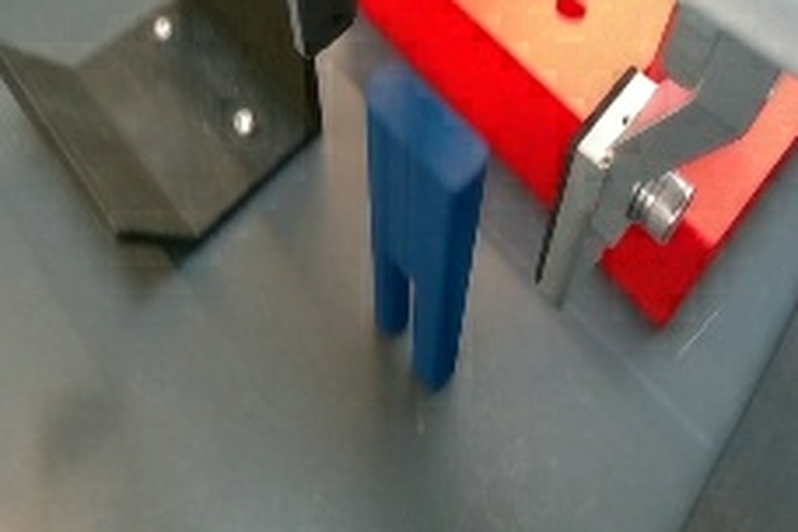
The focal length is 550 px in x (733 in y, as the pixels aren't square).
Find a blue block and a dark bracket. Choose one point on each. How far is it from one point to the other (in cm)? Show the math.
Blue block: at (428, 169), depth ≈ 14.6 cm
Dark bracket: at (187, 113), depth ≈ 27.9 cm
Gap across the image ≈ 12.3 cm
Depth gap = 27.9 - 14.6 = 13.3 cm
Total distance = sqrt(gap across the image^2 + depth gap^2) = sqrt(12.3^2 + 13.3^2) = 18.1 cm
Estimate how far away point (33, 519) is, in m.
0.201
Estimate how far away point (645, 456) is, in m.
0.212
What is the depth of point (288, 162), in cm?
27.3
